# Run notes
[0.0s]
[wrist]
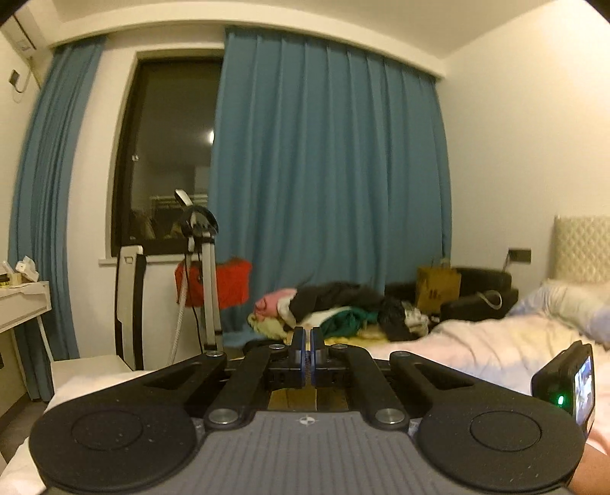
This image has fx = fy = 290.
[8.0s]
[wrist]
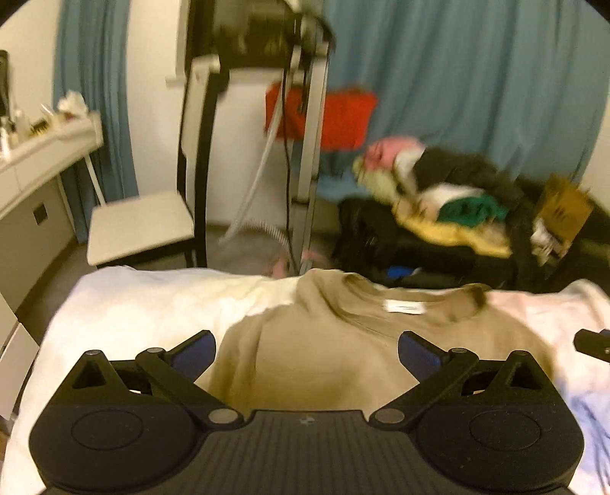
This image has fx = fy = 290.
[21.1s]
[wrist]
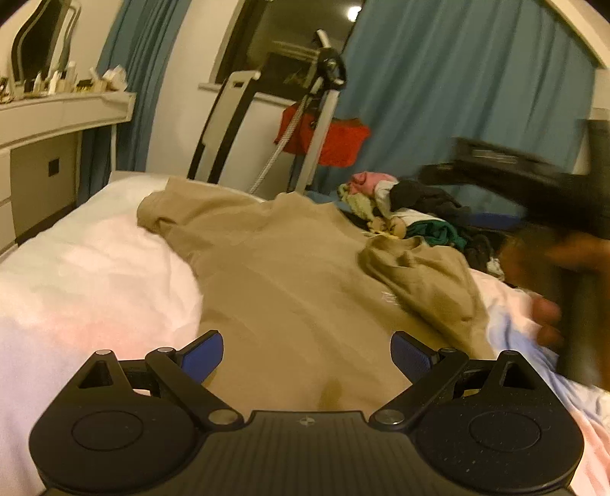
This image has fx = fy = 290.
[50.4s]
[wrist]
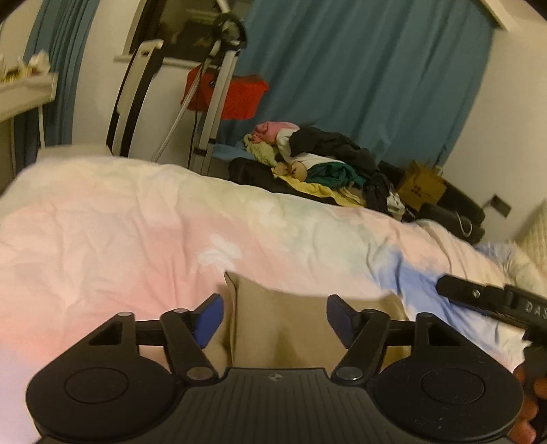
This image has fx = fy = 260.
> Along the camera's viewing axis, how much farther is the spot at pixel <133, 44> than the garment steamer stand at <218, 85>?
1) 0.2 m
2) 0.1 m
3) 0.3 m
3
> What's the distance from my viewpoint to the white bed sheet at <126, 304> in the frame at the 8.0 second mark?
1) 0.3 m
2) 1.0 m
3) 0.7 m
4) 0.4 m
1
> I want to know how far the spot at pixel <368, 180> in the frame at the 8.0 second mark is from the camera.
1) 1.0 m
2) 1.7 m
1
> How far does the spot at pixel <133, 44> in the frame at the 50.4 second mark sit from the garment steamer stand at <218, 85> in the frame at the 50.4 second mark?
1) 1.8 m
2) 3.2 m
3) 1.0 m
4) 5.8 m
3
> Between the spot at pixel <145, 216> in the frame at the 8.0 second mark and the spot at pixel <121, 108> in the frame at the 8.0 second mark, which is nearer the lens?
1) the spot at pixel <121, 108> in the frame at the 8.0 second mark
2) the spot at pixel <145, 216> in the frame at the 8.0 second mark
2
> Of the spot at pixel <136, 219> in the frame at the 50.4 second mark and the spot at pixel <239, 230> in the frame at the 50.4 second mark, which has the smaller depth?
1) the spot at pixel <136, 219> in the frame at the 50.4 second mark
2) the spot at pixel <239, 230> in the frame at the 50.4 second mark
1
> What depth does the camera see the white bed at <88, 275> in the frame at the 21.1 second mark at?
0.2 m
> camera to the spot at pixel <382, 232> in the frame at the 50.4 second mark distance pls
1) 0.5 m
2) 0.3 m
1
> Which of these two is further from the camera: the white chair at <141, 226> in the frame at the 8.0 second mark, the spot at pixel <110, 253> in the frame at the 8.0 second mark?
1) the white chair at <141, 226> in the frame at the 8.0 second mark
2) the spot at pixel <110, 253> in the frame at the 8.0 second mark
1
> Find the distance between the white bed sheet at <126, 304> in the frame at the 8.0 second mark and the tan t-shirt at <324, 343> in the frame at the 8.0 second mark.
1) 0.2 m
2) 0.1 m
1
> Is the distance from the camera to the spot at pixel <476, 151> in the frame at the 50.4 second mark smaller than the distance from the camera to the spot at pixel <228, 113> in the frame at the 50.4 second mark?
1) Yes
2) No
2
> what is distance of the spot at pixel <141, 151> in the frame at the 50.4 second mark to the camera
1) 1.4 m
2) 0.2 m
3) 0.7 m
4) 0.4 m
1
